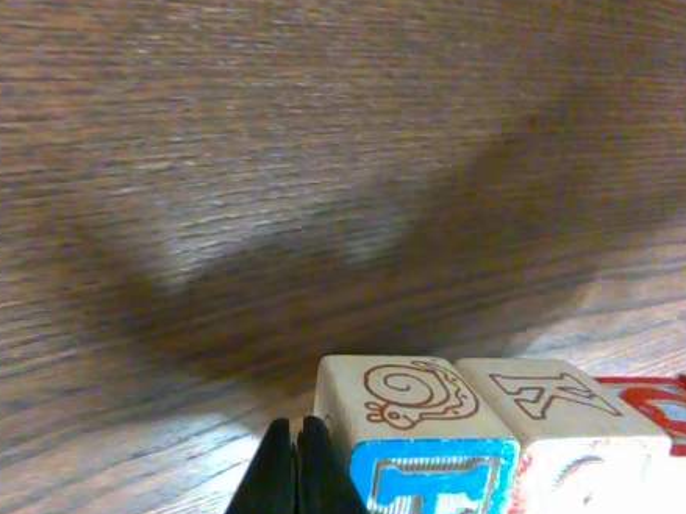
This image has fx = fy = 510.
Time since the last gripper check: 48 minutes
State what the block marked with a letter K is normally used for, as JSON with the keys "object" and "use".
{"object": "letter block", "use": "playing, stacking and learning letters"}
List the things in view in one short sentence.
I can see toy blocks in a row on a dark wooden surface and the black tips of a gripper.
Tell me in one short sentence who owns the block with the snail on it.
I can't tell from the photo who owns the block with the snail.
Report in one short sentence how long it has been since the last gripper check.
It has been 48 minutes since the last gripper check.
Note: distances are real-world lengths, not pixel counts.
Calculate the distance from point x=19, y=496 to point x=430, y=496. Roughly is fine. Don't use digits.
Seven centimetres
